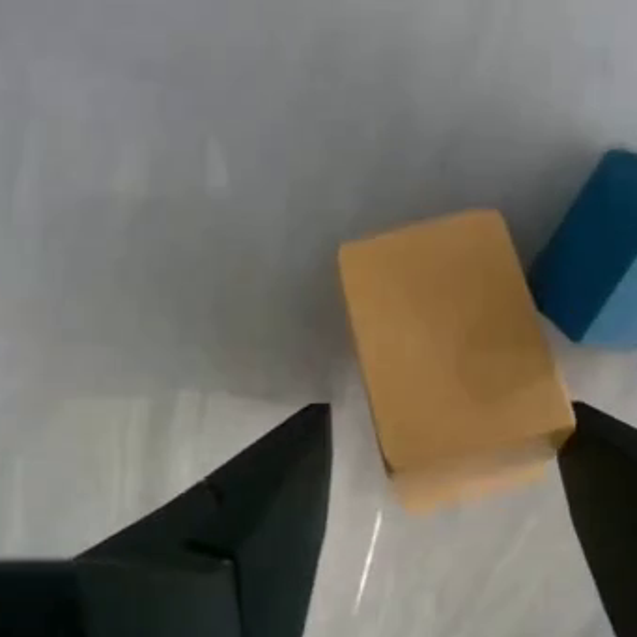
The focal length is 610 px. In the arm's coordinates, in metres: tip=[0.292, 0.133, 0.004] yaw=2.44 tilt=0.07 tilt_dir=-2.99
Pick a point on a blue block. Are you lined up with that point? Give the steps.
Blue block: pixel (626, 247)
Where the gripper would land: (461, 435)
Gap right in the image: about 0.025 m
Gap up in the image: about 0.034 m
Image right, in the arm's axes = (cos(yaw), sin(yaw)) = (cos(2.44), sin(2.44)) = (-0.764, 0.645)
Image up, in the arm's axes = (-sin(yaw), cos(yaw)) = (-0.645, -0.764)
Move = gap right * image right + gap up * image up = 0.025 * (-0.764, 0.645) + 0.034 * (-0.645, -0.764) = (-0.041, -0.010) m
Target = tip + move = (0.292, 0.133) + (-0.041, -0.010) = (0.251, 0.123) m
Length of the move = sqrt((-0.041)^2 + (-0.010)^2) = 0.042 m
Lined up (within 0.02 m)? 0.042 >= 0.02, so no
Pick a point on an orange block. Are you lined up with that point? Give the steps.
Orange block: pixel (451, 355)
Where the gripper would land: (461, 435)
Gap right in the image: about -0.004 m
Gap up in the image: about 0.020 m
Image right, in the arm's axes = (cos(yaw), sin(yaw)) = (cos(2.44), sin(2.44)) = (-0.764, 0.645)
Image up, in the arm's axes = (-sin(yaw), cos(yaw)) = (-0.645, -0.764)
Move = gap right * image right + gap up * image up = -0.004 * (-0.764, 0.645) + 0.020 * (-0.645, -0.764) = (-0.010, -0.018) m
Target = tip + move = (0.292, 0.133) + (-0.010, -0.018) = (0.282, 0.115) m
Length of the move = sqrt((-0.010)^2 + (-0.018)^2) = 0.021 m
Lined up (within 0.02 m)? 0.021 >= 0.02, so no
